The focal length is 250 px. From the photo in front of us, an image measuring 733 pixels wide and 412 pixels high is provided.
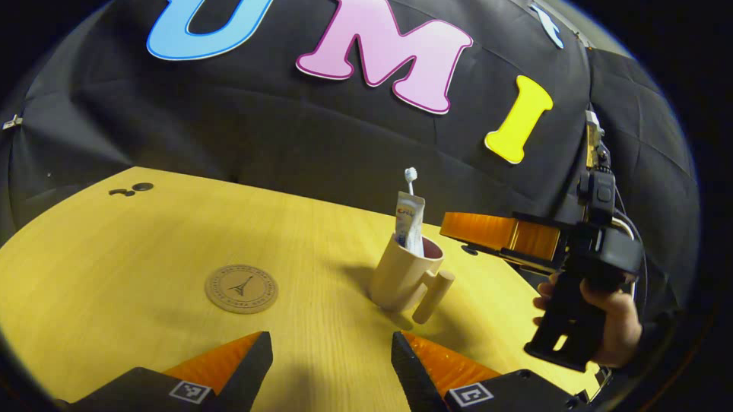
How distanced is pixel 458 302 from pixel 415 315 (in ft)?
0.432

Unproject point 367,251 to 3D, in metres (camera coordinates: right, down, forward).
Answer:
(0.003, 0.090, 0.423)

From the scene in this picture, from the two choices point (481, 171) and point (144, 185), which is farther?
point (481, 171)

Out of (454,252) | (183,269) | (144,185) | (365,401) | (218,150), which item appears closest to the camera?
(365,401)

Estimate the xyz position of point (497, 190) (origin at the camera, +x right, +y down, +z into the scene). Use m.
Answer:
(0.405, -0.063, 0.673)

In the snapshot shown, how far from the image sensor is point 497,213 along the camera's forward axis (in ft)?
2.357

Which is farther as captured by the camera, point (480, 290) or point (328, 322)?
point (480, 290)

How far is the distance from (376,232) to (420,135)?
280 millimetres

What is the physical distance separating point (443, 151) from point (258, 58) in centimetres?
49.0

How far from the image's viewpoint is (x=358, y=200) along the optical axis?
618 mm

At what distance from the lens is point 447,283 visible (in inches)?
9.22

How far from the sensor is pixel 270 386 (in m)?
0.134

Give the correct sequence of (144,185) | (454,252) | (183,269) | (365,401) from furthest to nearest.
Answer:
(454,252), (144,185), (183,269), (365,401)

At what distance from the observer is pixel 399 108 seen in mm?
509

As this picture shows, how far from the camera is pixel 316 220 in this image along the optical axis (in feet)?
1.566

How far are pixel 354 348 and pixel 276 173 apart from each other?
469 millimetres

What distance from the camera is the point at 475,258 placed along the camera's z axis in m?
0.577

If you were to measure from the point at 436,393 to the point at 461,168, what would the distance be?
0.627m

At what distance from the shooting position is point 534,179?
67.7 centimetres

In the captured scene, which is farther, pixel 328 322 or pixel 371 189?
pixel 371 189

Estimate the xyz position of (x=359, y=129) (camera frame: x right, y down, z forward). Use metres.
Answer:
(-0.012, -0.195, 0.522)

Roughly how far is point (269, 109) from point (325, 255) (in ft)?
1.194

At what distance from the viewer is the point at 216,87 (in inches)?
15.25
